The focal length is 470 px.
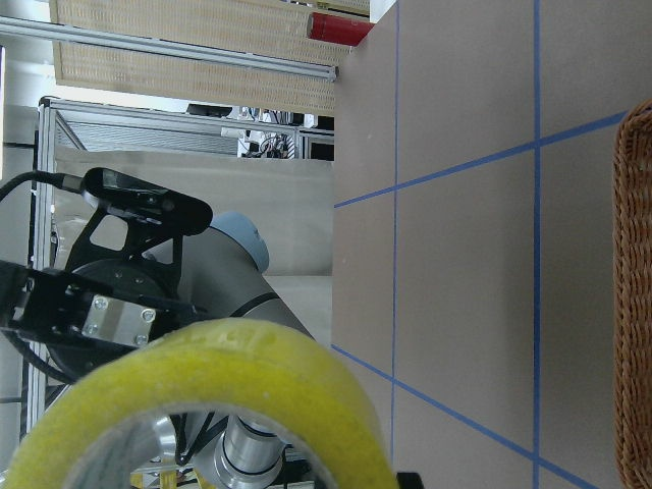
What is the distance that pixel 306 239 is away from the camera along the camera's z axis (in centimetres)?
195.1

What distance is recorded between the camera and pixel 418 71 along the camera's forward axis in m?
0.915

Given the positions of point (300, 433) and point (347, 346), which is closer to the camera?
point (300, 433)

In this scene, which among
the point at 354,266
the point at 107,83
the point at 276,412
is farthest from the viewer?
the point at 107,83

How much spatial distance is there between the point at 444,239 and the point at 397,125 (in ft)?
1.006

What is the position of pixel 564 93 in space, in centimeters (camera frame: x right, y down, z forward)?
(28.8, -18.1, 56.6)

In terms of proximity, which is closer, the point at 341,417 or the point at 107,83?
the point at 341,417

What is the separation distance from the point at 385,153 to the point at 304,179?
0.933 meters

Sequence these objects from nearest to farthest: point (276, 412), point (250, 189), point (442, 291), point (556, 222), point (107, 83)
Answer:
point (276, 412)
point (556, 222)
point (442, 291)
point (107, 83)
point (250, 189)

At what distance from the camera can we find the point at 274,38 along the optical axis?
1.727 m

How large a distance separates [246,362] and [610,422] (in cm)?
52.2

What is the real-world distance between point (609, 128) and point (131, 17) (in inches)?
61.45

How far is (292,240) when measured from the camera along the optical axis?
1.932m

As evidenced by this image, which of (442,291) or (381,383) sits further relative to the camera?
(381,383)

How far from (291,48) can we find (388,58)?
824 millimetres

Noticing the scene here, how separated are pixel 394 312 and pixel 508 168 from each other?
1.414 ft

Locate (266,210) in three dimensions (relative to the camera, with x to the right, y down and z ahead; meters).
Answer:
(-0.241, -0.131, 1.897)

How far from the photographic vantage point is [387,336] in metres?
1.022

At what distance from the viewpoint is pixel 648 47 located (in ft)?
1.525

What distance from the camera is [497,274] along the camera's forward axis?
679 mm

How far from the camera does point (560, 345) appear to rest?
0.563 m

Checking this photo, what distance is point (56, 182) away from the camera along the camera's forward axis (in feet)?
0.996

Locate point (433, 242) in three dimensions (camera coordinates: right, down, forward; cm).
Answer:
(19.4, 0.0, 85.0)
